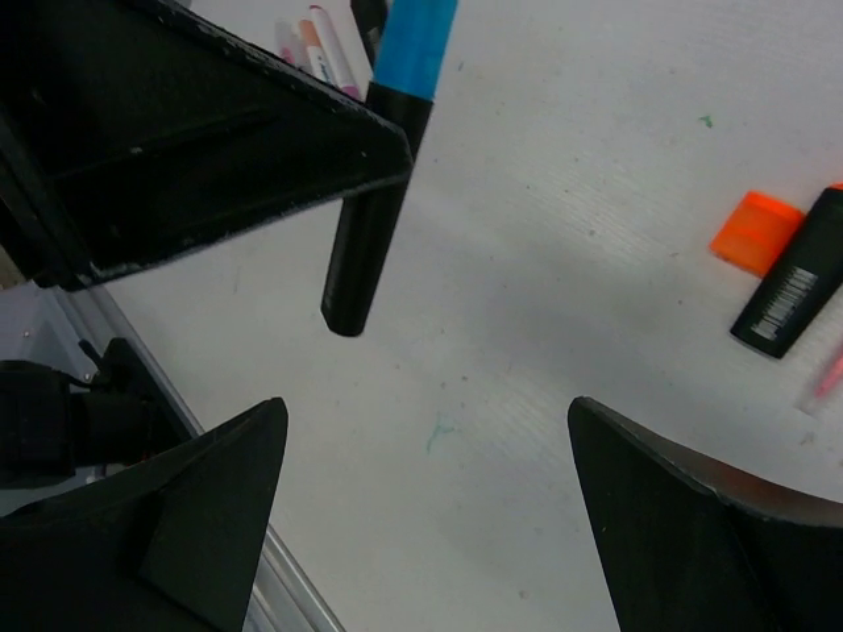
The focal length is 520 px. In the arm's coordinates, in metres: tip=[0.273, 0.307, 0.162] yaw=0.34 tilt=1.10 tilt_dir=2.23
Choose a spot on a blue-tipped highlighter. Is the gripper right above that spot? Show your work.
Blue-tipped highlighter: at (402, 88)
Spot straight below the gripper: (579, 389)
Gap right in the picture: about 0.012 m (as if seen from straight overhead; perspective puts the point's pixel left of the landing spot)
Gap up in the picture: about 0.073 m
Picture right, in the arm's axes = (cos(yaw), sin(yaw)) = (cos(0.34), sin(0.34)) = (0.943, 0.333)
Picture up, in the arm's axes = (-sin(yaw), cos(yaw)) = (-0.333, 0.943)
Move = gap right * picture right + gap up * picture up = 0.012 * (0.943, 0.333) + 0.073 * (-0.333, 0.943) = (-0.013, 0.073) m
Goal = tip + move = (0.273, 0.307) + (-0.013, 0.073) = (0.260, 0.380) m
Distance to move = sqrt((-0.013)^2 + 0.073^2) = 0.074 m
Lined up (within 0.02 m)? 0.074 >= 0.02, so no
